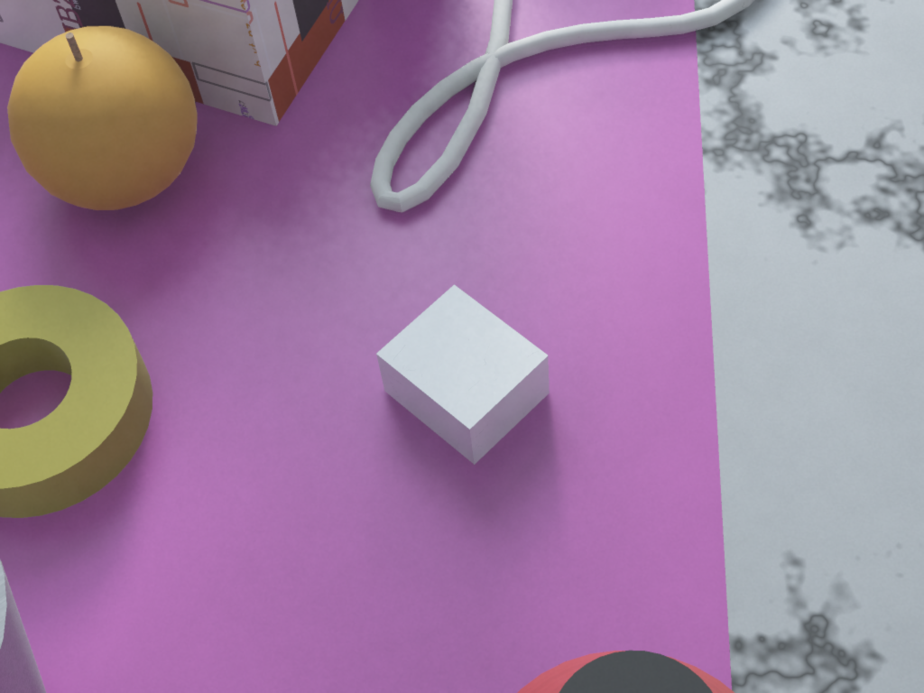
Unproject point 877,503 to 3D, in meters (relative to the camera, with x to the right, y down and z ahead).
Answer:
(0.119, 0.045, 0.409)

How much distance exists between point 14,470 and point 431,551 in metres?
0.122

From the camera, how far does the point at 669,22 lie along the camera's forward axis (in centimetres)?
50.7

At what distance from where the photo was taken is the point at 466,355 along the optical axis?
420 millimetres

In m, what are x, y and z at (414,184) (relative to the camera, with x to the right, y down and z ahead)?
(-0.016, -0.054, 0.476)

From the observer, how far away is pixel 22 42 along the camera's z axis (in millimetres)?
527

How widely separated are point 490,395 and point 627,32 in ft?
0.545

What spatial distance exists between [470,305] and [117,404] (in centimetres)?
10.9

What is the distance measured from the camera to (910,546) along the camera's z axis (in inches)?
15.78

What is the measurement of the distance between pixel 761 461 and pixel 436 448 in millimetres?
96

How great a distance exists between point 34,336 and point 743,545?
22.1 centimetres

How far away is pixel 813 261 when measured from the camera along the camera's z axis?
0.455 meters

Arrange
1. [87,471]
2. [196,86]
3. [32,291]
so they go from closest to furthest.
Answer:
[87,471] < [32,291] < [196,86]

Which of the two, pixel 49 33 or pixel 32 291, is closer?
pixel 32 291

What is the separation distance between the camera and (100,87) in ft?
1.458

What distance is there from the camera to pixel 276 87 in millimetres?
492

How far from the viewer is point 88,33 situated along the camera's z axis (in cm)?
45.7

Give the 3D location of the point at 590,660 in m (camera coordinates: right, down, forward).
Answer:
(0.026, 0.062, 0.285)

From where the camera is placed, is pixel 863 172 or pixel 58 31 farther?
pixel 58 31

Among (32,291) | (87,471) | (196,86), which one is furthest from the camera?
(196,86)

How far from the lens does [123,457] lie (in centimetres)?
42.9

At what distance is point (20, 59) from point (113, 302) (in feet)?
0.401
